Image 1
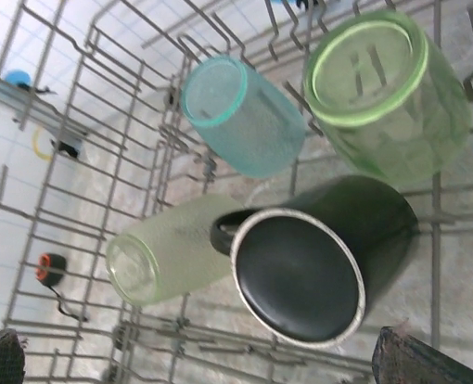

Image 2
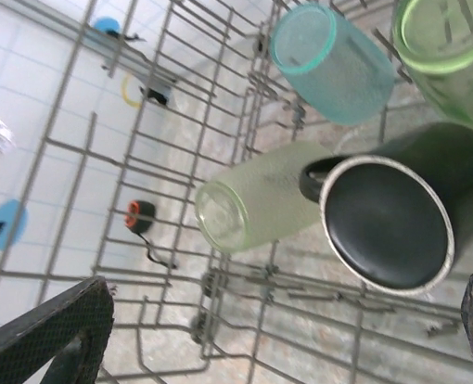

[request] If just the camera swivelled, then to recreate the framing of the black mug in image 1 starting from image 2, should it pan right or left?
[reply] right
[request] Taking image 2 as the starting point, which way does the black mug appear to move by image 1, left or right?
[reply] left
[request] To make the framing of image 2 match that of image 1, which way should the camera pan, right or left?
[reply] right
